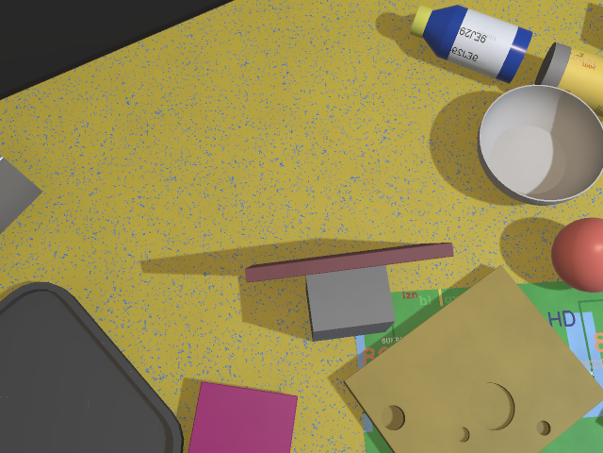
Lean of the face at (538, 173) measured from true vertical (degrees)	90
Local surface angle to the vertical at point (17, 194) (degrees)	0
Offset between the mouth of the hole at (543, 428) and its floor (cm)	0.5
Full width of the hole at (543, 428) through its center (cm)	1.2
